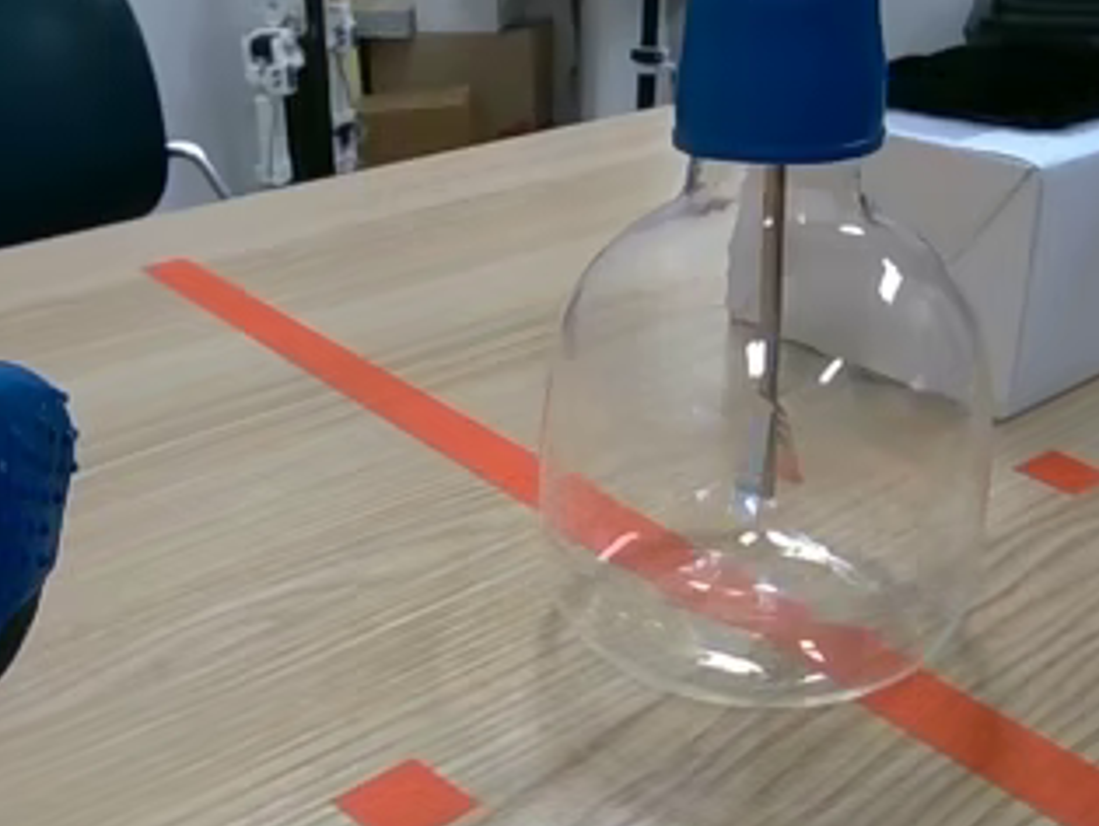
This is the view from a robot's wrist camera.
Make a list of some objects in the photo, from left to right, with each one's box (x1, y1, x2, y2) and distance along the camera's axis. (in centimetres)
- cardboard box: [357, 84, 480, 168]; 242.5 cm
- cardboard box: [364, 21, 553, 140]; 253.5 cm

